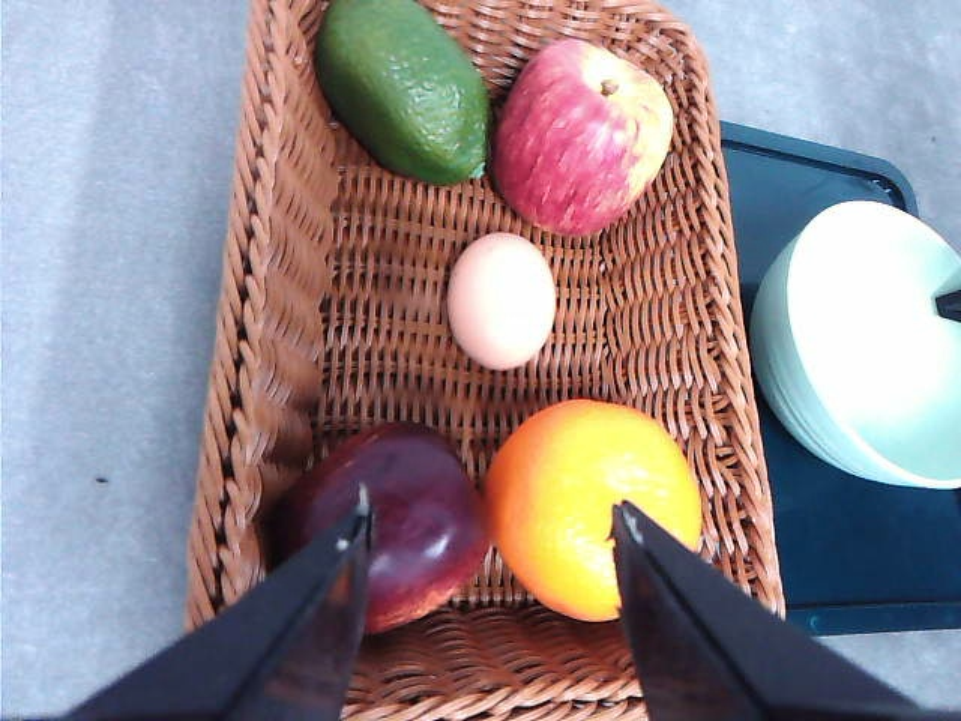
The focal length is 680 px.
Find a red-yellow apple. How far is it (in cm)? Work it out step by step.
Location: (581, 135)
Opposite edges: (533, 225), (623, 58)
Apparent size = sqrt((623 - 533)^2 + (225 - 58)^2) = 190 px
Physical size ≈ 7.9 cm
Depth = focal length * physical size / apparent size = 680 * 7.9 / 190 = 28.3 cm
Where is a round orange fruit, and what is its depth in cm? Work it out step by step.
Location: (593, 503)
Opposite edges: (511, 570), (669, 435)
Apparent size = sqrt((669 - 511)^2 + (570 - 435)^2) = 208 px
Physical size ≈ 7.4 cm
Depth = focal length * physical size / apparent size = 680 * 7.4 / 208 = 24.2 cm
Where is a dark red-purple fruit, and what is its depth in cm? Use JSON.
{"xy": [394, 517], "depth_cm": 20.3}
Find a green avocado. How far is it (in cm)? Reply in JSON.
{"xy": [404, 86], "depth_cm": 26.2}
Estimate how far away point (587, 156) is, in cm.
26.6
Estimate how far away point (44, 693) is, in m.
0.219
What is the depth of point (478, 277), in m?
0.265
